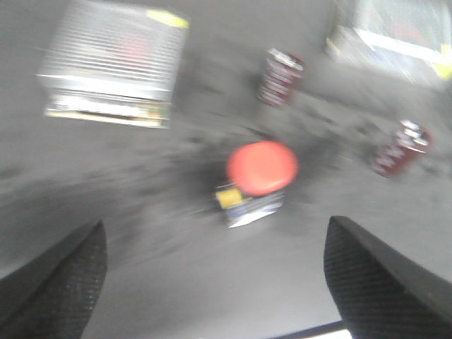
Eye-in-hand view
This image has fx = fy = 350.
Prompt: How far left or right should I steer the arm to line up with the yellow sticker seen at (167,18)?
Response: Close to 5 cm to the left.

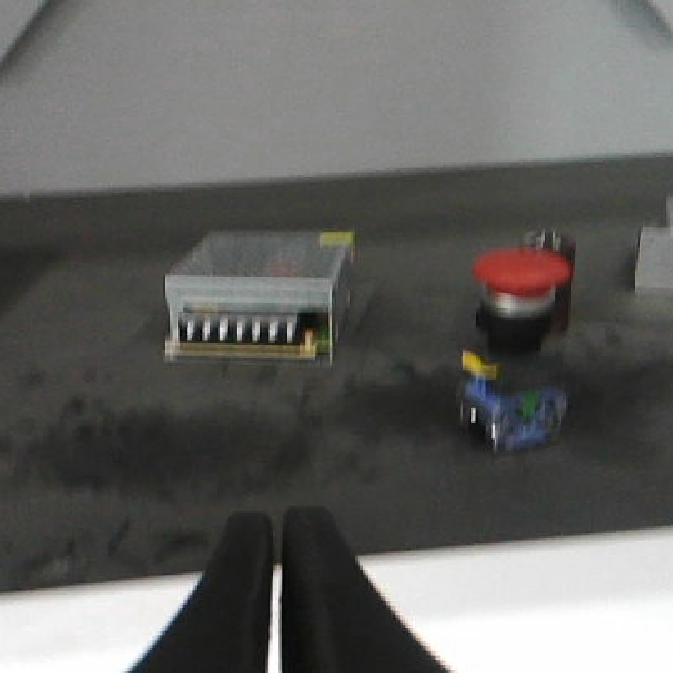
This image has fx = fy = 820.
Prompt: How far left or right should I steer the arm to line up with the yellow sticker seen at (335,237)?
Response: Close to 4 cm to the right.

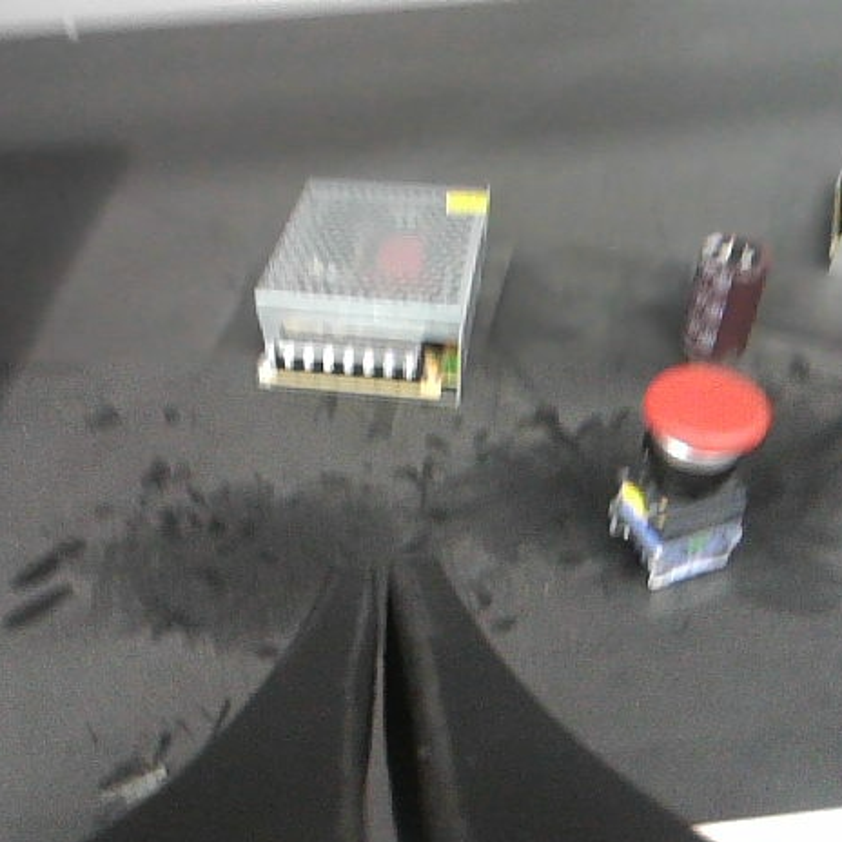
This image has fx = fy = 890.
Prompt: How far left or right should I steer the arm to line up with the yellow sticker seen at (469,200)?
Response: Close to 5 cm to the right.

